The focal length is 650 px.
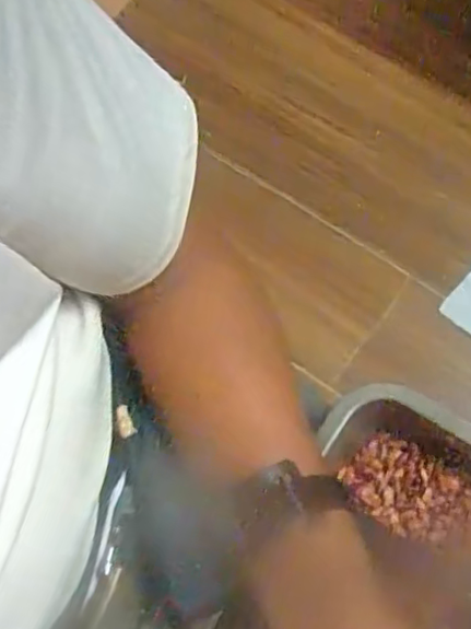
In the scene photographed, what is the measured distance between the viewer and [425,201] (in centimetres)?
94.1

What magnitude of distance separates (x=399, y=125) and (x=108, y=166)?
0.77m

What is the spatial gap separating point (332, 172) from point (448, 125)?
188mm

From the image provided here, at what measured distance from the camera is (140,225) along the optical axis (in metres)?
0.33

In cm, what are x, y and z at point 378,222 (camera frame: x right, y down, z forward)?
(22.2, -14.0, 96.3)

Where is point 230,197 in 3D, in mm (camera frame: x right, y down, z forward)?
(1, -169, 958)

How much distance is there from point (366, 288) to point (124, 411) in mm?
601

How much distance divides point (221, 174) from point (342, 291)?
0.25 meters

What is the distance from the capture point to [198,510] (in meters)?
0.35

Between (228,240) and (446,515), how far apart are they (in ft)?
2.06

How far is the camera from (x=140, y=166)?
1.070ft

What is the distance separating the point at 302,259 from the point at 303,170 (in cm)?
17.8

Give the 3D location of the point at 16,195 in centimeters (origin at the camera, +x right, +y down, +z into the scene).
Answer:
(-8.0, -4.5, 26.8)

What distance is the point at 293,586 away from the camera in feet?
1.01

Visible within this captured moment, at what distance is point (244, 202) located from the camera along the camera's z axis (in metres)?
0.95

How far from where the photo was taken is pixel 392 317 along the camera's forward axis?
884mm

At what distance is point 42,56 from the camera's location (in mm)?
254

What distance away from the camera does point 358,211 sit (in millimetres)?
981
